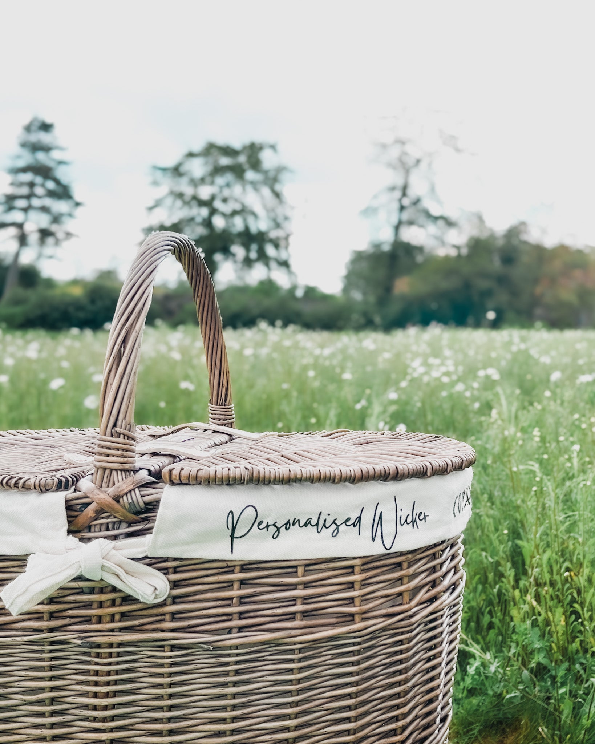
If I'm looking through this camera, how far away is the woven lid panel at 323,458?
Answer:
27.1 inches
